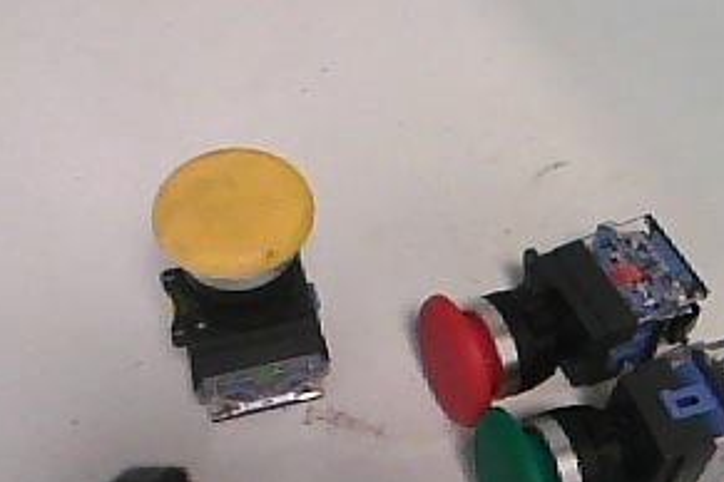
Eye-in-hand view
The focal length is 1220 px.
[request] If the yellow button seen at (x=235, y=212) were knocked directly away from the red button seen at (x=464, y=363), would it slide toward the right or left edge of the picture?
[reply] left
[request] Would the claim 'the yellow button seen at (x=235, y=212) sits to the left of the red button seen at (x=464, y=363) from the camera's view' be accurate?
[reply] yes
